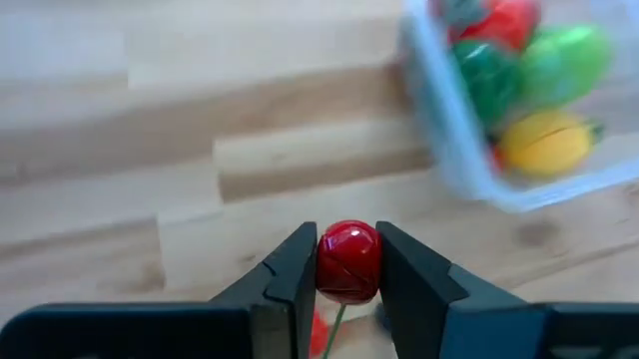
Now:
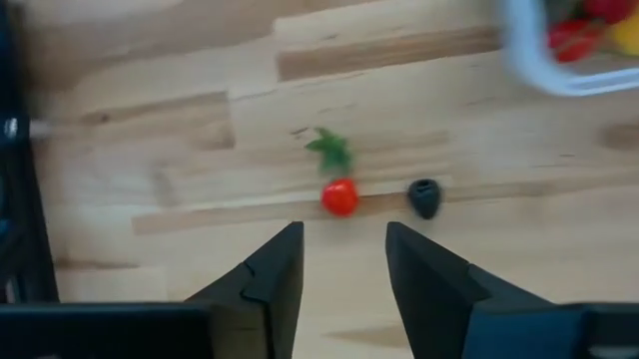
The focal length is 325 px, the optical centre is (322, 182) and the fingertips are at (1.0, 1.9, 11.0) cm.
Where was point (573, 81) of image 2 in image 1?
[513, 197]
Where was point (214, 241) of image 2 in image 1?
out of view
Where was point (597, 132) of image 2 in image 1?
[514, 233]
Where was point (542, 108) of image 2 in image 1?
[472, 216]
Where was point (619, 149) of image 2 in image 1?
[533, 246]
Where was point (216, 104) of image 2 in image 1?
[141, 233]
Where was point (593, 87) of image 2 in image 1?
[532, 201]
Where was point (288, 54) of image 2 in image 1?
[231, 175]
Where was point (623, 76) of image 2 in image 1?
[551, 192]
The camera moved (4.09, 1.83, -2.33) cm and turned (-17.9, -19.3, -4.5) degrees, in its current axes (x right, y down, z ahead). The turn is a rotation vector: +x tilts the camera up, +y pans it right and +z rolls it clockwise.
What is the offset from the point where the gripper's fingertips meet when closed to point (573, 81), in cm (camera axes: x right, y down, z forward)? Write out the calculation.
In image 1: (513, 197)
Lens distortion: small
With the camera's turn undone = (513, 197) rotated by (17.9, 19.3, 4.5) degrees = (719, 106)
Parallax in x = 719 - 573 = 146 px
Pixels from centre = 719 - 322 = 397 px
Depth = (focal length · move right - pixels from centre · move ahead) / parallax = (325 · 4.09 - 397 · (-2.33)) / 146 = (1329.25 - (-925.01)) / 146 = 2254.26 / 146 = 15.4 cm
Right of the camera ≈ 12.1 cm
Down from the camera ≈ -4.9 cm
Offset = (right, down, depth) - fingertips = (12.1, -4.9, 15.4) - (1.0, 1.9, 11.0) = (11.1, -6.8, 4.4) cm
Is that point where the fingertips would close? no
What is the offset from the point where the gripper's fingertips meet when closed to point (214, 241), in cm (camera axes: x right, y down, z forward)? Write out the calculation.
In image 1: out of view, so can't triangulate
Depth ≈ 25.5 cm
Right of the camera = (x - centre x) · depth / focal length = (214 - 322) · 25.5 / 325 = -8.5 cm
Down from the camera = (y - centre y) · depth / focal length = (241 - 182) · 25.5 / 325 = 4.6 cm
Offset = (right, down, depth) - fingertips = (-8.5, 4.6, 25.5) - (1.0, 1.9, 11.0) = (-9.5, 2.7, 14.5) cm
Is that point where the fingertips would close? no
